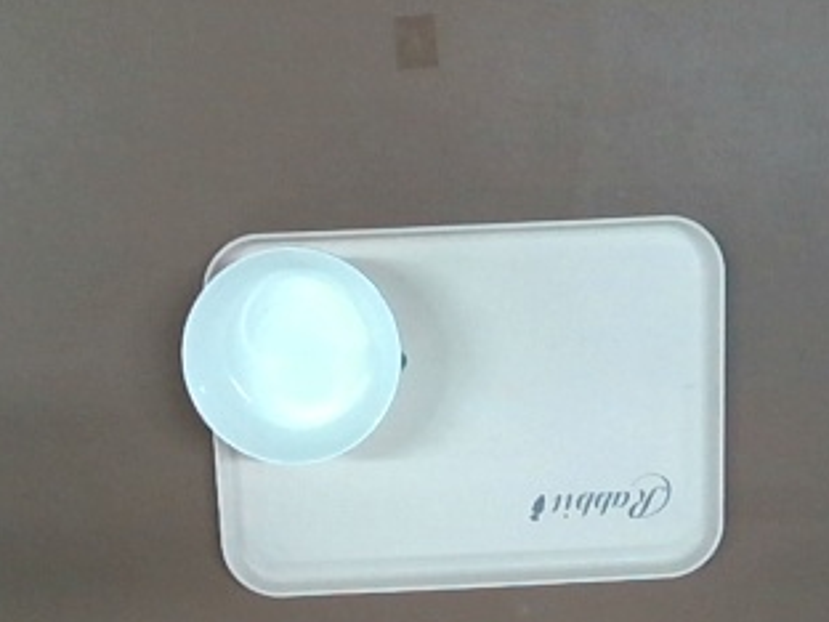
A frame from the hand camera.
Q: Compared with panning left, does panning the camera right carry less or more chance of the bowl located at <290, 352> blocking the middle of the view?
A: less
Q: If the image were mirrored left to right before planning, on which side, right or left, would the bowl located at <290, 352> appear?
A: right
